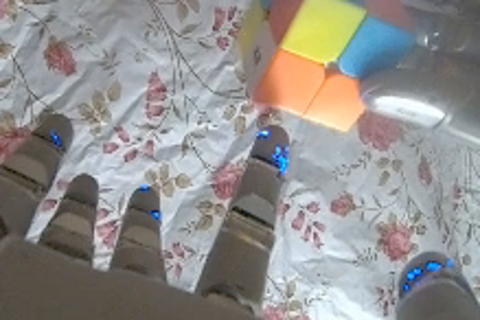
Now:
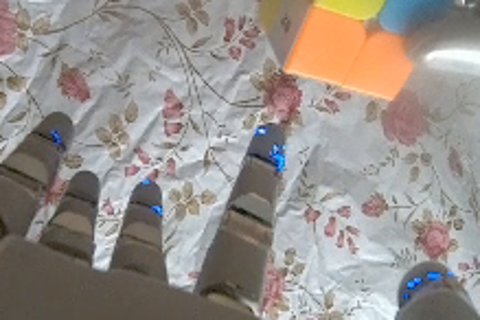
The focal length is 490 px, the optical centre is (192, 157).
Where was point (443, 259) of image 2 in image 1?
[403, 261]
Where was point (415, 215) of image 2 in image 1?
[380, 218]
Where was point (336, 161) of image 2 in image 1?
[310, 158]
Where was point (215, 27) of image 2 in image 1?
[205, 15]
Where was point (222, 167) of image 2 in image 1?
[199, 153]
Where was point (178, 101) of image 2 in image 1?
[162, 85]
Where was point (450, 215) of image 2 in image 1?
[414, 220]
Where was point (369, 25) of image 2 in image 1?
[328, 67]
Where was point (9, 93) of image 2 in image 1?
out of view
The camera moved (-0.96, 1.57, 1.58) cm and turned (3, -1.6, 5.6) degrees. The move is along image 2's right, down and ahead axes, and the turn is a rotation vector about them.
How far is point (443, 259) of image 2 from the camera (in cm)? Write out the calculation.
Same point in image 1: (403, 261)
Lens distortion: small, but non-square pixels can throw off triangulation
Depth by eye ≈ 74.1 cm
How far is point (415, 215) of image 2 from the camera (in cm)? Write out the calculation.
Same point in image 1: (380, 218)
Lens distortion: small, but non-square pixels can throw off triangulation
Depth by eye ≈ 71.4 cm
